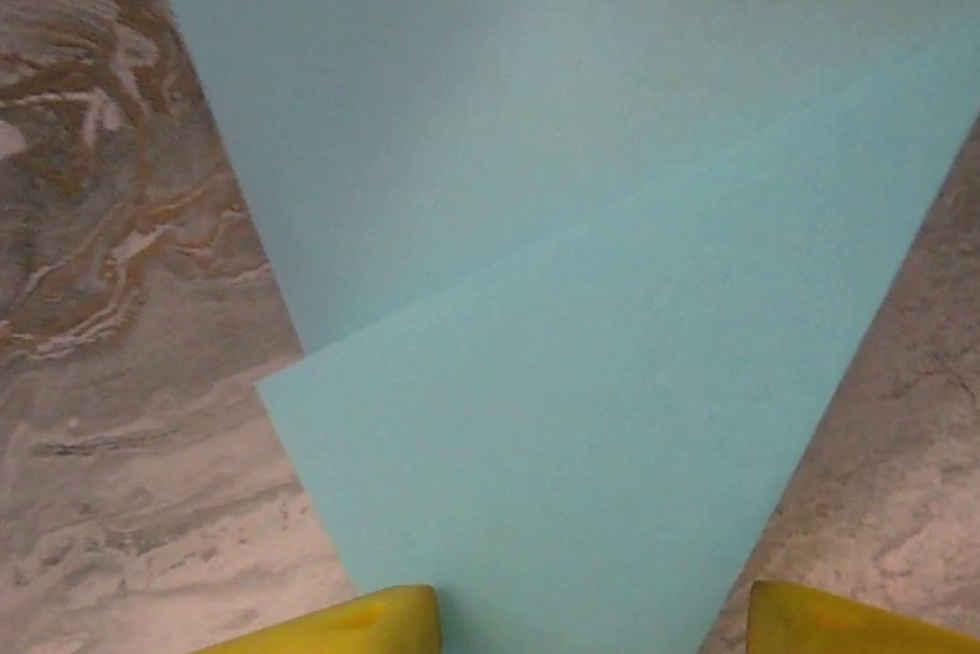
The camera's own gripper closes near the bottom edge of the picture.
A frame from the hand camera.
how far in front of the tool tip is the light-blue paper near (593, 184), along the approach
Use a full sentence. The approach-axis offset between the TCP and the light-blue paper is 1.2 inches.
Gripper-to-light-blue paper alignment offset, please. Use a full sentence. Getting the TCP in line with the light-blue paper takes 0.0 inches right and 2.0 inches up.
